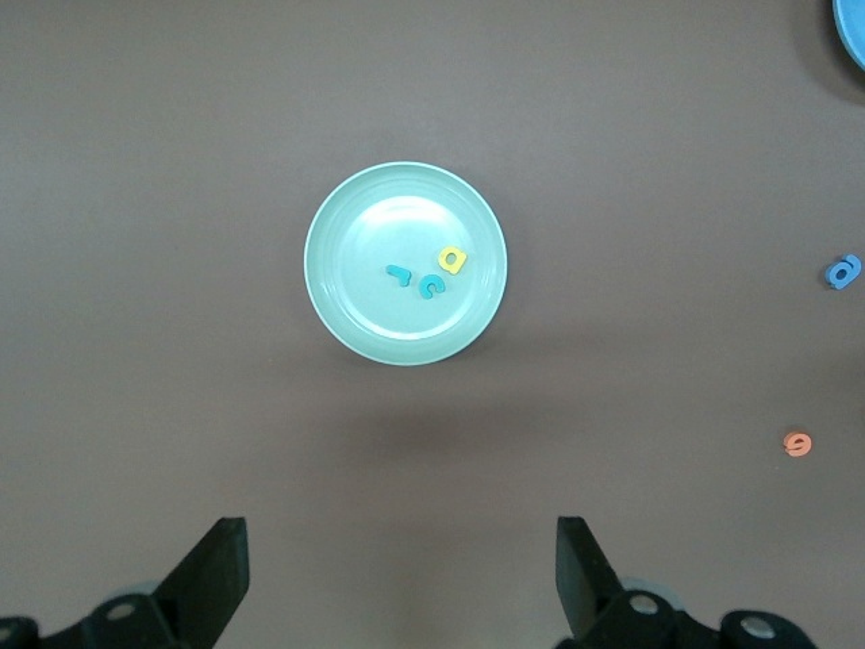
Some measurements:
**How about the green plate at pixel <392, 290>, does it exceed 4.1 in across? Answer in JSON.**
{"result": true}

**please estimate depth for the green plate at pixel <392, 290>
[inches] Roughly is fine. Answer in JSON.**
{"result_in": 21}

